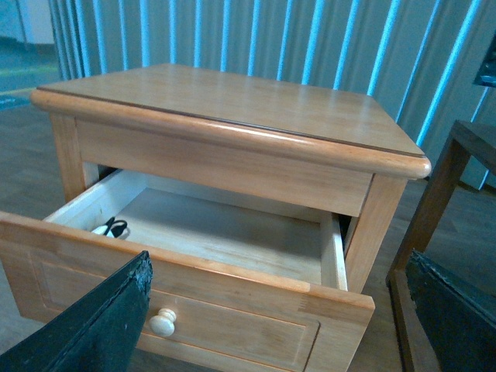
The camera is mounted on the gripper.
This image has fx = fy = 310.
1. Once the picture is rotated 180 degrees, which would have the smaller top-origin y pixel value, the charger at 113,228 or the knob at 163,321?
the knob
2. Would it be correct to say the charger at 113,228 sits farther from the lens than the knob at 163,321?
yes
3. Is the charger at 113,228 closest to the left or right edge of the photo?
left
4. Which fits the blank to make this true, farther from or closer to: 'the charger at 113,228 is ___ the camera than the knob at 163,321'?
farther from
